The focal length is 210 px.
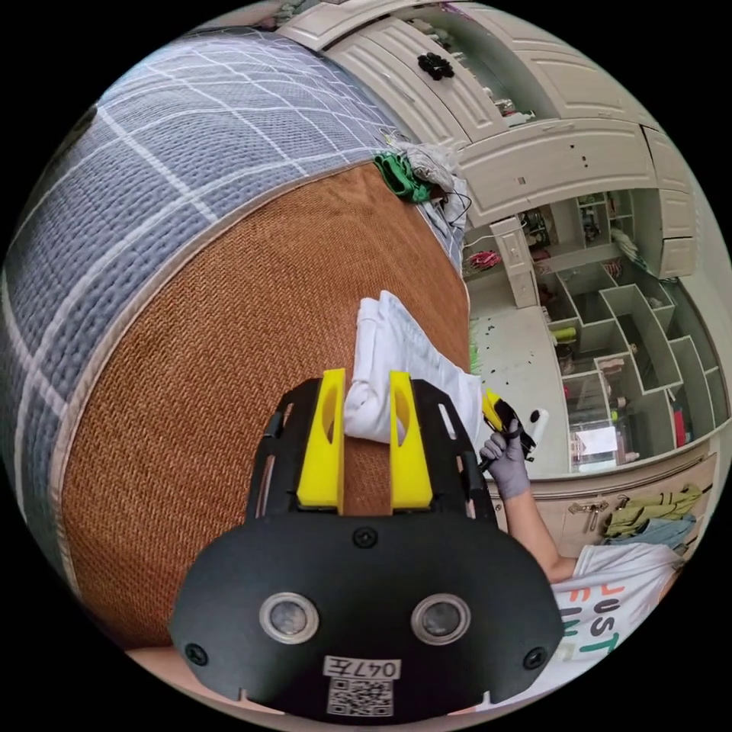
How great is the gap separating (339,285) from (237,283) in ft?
0.57

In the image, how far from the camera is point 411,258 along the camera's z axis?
598mm

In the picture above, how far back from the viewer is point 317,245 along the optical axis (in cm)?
31.0

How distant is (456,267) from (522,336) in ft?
5.12

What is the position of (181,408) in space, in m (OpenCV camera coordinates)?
(-0.169, 0.032, 0.147)

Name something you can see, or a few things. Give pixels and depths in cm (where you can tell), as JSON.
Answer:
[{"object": "bed", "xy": [229, 320], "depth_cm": 19.5}, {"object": "grey checked cover", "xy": [191, 130]}, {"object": "folded white t-shirt", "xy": [389, 366]}]

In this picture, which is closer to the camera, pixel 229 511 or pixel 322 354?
pixel 229 511

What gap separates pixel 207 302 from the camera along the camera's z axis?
177 mm

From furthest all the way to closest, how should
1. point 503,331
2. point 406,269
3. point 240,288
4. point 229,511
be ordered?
point 503,331
point 406,269
point 240,288
point 229,511

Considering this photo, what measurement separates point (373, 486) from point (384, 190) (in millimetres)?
829

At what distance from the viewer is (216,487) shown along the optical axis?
0.502 feet

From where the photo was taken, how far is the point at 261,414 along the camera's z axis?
0.21 meters

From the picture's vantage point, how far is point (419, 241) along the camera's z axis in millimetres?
695

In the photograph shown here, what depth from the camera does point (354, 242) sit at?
39.2 centimetres

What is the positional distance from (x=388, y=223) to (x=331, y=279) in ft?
1.21

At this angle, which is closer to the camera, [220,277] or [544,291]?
[220,277]

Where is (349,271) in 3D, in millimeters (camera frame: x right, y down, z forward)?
(-35, -184, 364)

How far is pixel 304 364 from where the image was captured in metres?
0.26
